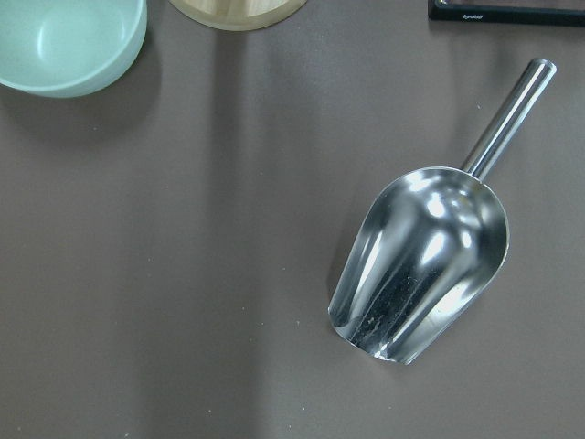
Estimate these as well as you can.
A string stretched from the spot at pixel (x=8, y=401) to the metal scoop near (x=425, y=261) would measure 13.0 inches.
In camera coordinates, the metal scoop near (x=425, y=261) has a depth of 12.0 inches.
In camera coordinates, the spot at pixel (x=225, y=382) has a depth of 12.6 inches.
